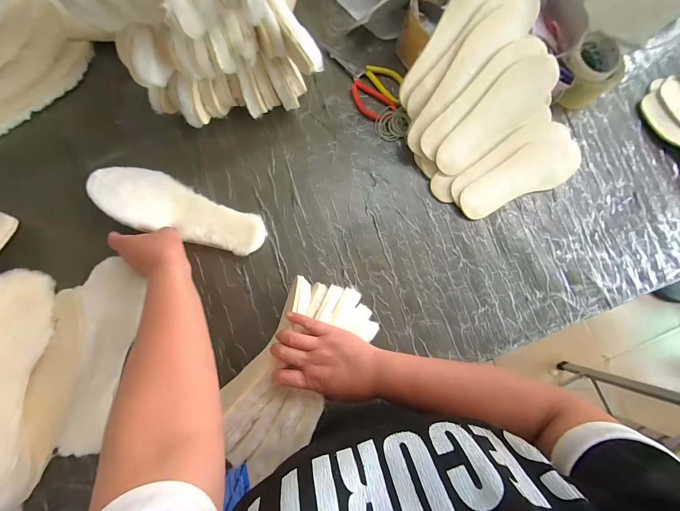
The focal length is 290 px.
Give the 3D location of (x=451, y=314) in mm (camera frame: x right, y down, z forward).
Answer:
(196, 102, 505)

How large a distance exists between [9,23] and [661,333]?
2.625 m

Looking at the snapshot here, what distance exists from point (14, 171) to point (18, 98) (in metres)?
0.114

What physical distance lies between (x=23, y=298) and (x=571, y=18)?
3.309 feet

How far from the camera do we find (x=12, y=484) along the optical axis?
347 mm

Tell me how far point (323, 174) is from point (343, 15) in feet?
1.048

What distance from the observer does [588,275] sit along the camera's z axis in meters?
0.530

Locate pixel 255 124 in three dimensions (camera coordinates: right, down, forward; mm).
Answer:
(-151, -234, 515)

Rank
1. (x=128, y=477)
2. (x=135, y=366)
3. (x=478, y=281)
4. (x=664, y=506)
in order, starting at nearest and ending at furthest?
(x=664, y=506)
(x=128, y=477)
(x=135, y=366)
(x=478, y=281)

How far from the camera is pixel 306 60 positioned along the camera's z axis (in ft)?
1.333

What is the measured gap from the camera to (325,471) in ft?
0.755

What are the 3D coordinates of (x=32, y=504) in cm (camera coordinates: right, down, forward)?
(-41.7, 33.8, 39.2)

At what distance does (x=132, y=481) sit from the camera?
0.231 metres

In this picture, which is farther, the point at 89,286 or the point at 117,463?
the point at 89,286

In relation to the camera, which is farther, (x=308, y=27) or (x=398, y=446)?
(x=308, y=27)

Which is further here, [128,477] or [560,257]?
[560,257]

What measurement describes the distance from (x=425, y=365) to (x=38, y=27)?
736 mm

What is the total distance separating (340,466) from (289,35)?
1.616 ft

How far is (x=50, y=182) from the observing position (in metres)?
0.456

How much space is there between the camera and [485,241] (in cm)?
53.3

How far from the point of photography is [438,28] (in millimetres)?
449

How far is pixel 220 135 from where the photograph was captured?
0.508m

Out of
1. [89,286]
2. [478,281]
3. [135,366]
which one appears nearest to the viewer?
[135,366]
